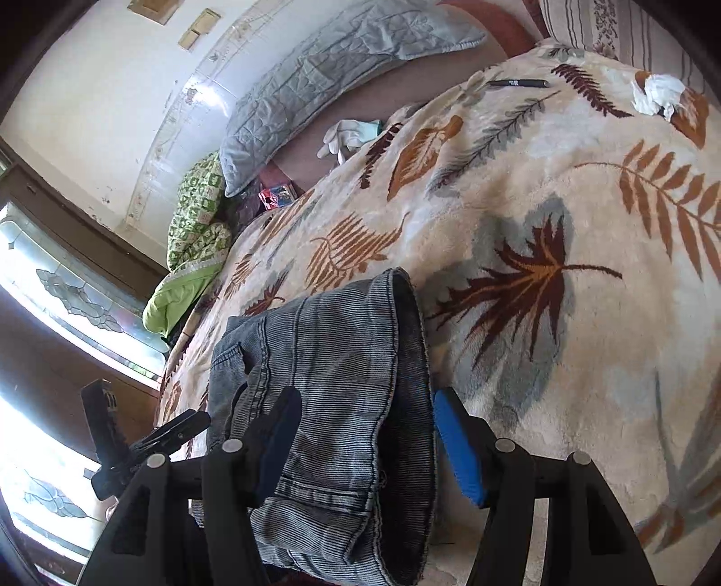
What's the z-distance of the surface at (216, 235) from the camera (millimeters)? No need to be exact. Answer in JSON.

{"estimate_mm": 702}

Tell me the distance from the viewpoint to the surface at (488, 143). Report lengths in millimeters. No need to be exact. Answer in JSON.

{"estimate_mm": 242}

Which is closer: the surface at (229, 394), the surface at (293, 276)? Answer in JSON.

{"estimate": "surface at (229, 394)"}

